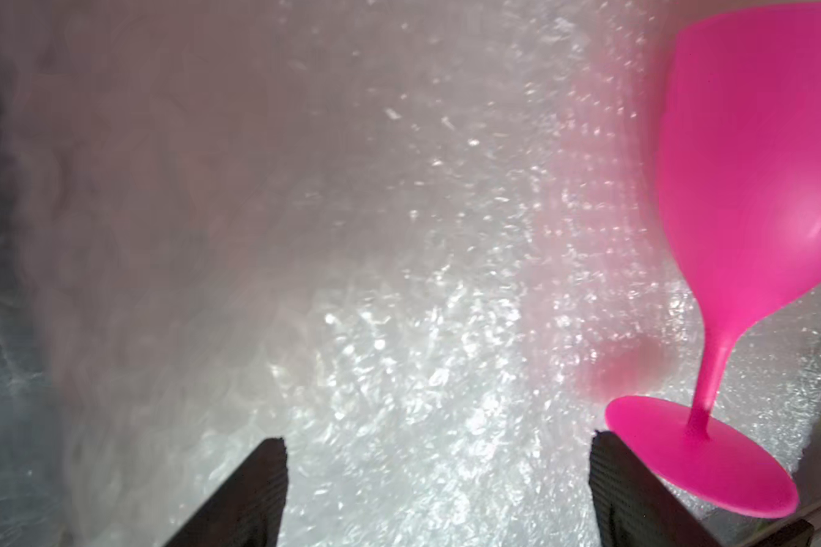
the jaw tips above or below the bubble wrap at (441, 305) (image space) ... Below.
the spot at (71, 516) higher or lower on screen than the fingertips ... Lower.
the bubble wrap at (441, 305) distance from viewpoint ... 6 inches.
